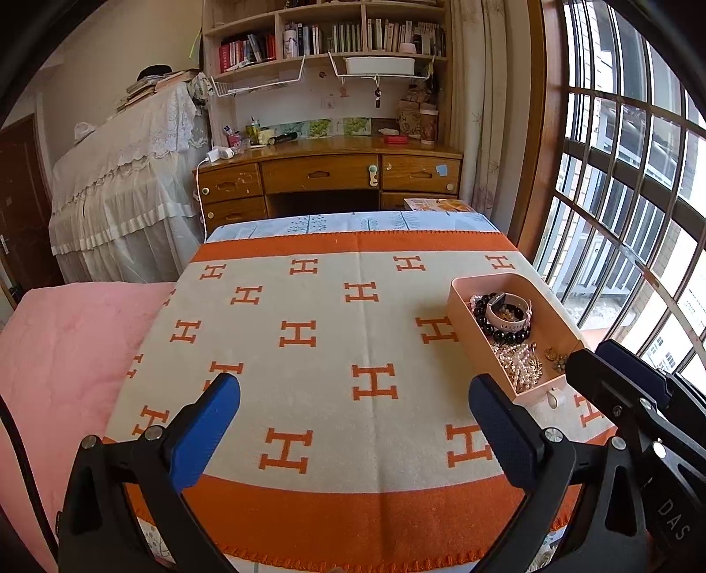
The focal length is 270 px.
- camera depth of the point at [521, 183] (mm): 767
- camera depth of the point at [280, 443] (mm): 226
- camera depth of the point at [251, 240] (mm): 526
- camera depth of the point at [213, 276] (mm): 440
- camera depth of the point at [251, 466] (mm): 206
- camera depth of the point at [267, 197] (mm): 1092
